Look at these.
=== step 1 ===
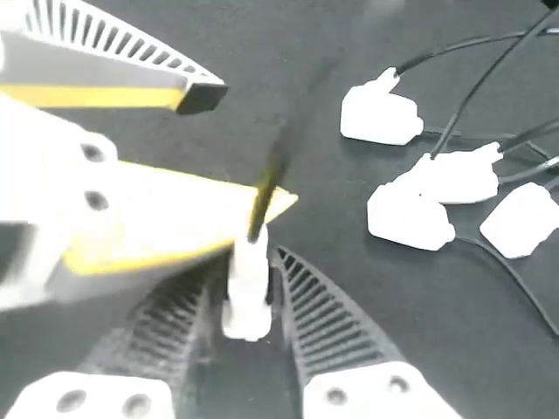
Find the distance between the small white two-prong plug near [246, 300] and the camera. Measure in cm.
11.5 centimeters
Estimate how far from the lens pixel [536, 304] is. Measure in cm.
26.3 centimeters
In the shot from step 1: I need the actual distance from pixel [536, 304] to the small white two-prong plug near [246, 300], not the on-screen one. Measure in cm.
23.6 centimeters
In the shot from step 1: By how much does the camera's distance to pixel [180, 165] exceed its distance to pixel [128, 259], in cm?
18.0 centimeters
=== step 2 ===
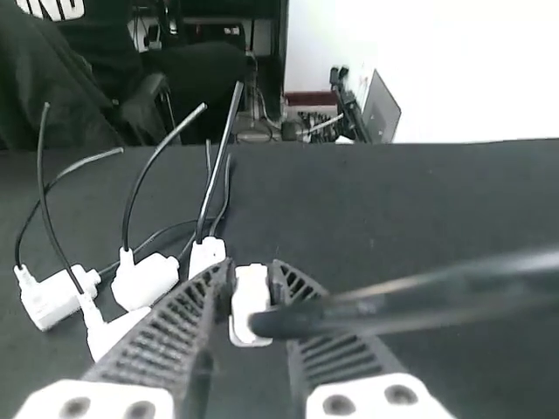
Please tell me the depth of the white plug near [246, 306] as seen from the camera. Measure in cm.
11.5 centimeters
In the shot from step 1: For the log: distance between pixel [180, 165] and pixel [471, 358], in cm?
22.0 centimeters
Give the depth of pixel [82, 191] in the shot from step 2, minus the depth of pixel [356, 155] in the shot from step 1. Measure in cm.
13.2 centimeters
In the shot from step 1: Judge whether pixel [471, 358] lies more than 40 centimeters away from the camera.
nope
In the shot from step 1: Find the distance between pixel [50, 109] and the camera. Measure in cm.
25.5 centimeters
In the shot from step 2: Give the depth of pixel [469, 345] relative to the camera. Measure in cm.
30.3 centimeters
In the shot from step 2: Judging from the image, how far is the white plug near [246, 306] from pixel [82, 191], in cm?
35.3 centimeters
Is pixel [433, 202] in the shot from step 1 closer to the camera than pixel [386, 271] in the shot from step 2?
yep
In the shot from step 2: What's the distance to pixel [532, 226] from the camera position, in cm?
38.7 centimeters
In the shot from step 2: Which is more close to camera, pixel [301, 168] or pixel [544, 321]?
pixel [544, 321]
